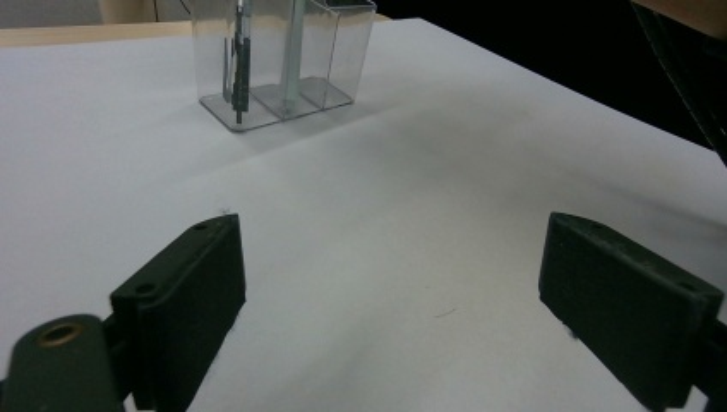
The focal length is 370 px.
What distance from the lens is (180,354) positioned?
0.219ft

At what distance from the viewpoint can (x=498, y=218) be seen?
0.870 ft

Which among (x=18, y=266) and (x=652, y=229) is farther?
(x=652, y=229)

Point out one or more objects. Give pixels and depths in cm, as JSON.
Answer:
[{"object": "organizer", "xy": [343, 52], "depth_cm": 29.5}, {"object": "pen", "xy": [240, 71], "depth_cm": 24.6}]

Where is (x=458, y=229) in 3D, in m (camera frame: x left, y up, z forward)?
(-0.063, -0.015, 0.247)

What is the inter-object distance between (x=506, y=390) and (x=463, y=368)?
0.021m

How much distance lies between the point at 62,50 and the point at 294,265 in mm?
292

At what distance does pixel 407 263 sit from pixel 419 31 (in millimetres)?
486

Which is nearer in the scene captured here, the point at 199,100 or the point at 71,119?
the point at 71,119

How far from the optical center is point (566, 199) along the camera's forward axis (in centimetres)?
30.4

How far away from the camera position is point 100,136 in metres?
0.239

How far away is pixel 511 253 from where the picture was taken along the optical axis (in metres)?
0.241

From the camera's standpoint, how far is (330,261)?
0.203 m

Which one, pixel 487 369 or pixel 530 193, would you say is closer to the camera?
pixel 487 369

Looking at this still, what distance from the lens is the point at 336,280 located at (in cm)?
19.5

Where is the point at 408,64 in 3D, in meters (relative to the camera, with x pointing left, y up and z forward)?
(-0.056, 0.175, 0.459)

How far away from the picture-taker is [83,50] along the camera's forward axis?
316mm
